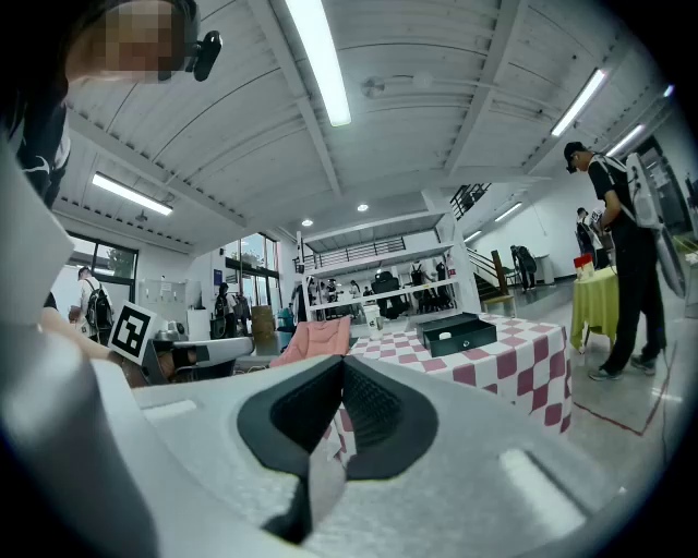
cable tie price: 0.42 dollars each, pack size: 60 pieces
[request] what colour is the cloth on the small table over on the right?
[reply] yellow-green
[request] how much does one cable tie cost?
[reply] each cable tie costs 0.42 dollars.
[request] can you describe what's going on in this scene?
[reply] it's a wide fisheye view of a big indoor space with a white ceiling and long strip lights, seen from a gripper. there's a table with a checked cloth and an open container on it, with shelving behind it. several people are standing around, some of them wearing backpack-like gear.
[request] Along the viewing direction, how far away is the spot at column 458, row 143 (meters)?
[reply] 1.66
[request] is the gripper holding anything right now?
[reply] no, it doesn't look like there's any object held between the dark jaws.
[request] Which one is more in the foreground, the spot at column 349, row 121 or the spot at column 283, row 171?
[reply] spot at column 349, row 121
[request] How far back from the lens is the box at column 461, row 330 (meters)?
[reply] 0.56
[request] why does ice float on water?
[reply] ice floats because water expands as it freezes, making it less dense than the liquid.
